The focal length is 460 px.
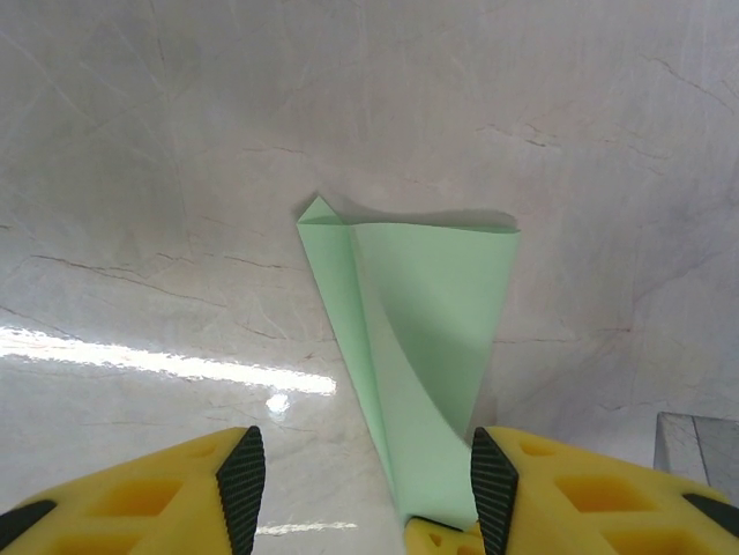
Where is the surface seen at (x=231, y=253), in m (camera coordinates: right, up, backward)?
(-0.038, 0.007, -0.131)

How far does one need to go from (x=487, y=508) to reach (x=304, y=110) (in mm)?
106

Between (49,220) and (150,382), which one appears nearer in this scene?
(49,220)

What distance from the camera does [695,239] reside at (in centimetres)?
22.7

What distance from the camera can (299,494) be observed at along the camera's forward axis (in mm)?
178

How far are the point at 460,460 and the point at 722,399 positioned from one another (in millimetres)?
235

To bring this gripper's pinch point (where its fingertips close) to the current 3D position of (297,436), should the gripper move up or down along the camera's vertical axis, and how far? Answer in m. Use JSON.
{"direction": "down", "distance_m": 0.023}

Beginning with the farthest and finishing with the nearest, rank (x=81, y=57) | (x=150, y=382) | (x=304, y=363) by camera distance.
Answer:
(x=304, y=363) > (x=150, y=382) > (x=81, y=57)

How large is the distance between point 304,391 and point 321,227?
60 mm

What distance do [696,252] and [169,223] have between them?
251mm

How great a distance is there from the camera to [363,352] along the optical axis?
0.541 ft

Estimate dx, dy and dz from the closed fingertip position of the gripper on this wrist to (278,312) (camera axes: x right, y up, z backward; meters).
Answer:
(-0.028, 0.024, -0.052)

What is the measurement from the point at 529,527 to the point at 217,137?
110 mm

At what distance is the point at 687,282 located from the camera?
239 mm

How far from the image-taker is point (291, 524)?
0.18 meters

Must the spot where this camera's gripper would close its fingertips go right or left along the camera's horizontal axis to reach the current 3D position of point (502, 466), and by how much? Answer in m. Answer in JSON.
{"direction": "right", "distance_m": 0.022}

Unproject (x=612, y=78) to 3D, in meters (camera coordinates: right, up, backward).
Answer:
(0.092, 0.074, -0.166)

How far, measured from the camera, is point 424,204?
0.15 metres

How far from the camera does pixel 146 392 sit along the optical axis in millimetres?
136

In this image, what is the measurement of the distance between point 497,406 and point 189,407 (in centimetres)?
13.6

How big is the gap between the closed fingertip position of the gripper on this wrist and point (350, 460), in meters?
0.10

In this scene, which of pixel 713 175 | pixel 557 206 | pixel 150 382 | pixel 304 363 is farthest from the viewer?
pixel 713 175

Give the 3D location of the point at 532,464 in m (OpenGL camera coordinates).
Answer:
(0.027, -0.029, -0.071)

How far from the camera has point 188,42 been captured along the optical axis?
0.11 meters

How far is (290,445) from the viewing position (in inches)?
6.57

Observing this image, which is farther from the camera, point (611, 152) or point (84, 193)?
point (611, 152)

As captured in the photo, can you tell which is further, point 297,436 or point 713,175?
point 713,175
